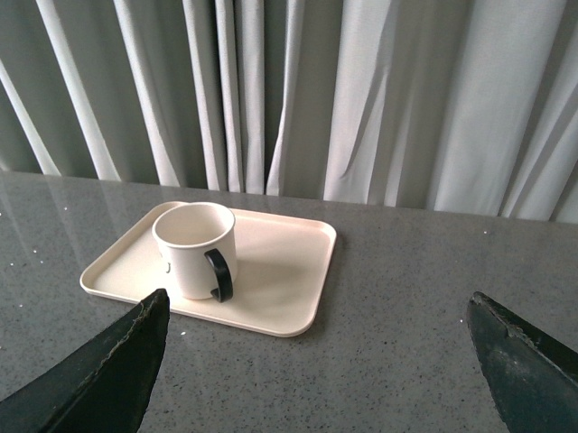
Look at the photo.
[request] What's the straight distance from point (69, 175) over to point (416, 309), in cm?
[reply] about 72.1 centimeters
[request] i need the depth for point (330, 21)
Measure in cm.
[reply] about 49.8 centimeters
[request] How far away from the viewer does point (69, 175) sit, in cm?
[reply] about 74.8 centimeters
[request] Looking at this photo, what's the depth of point (536, 238), in cm?
[reply] about 54.4 centimeters
[request] Depth of point (151, 347) from the viewer, in cm?
[reply] about 8.7 centimeters
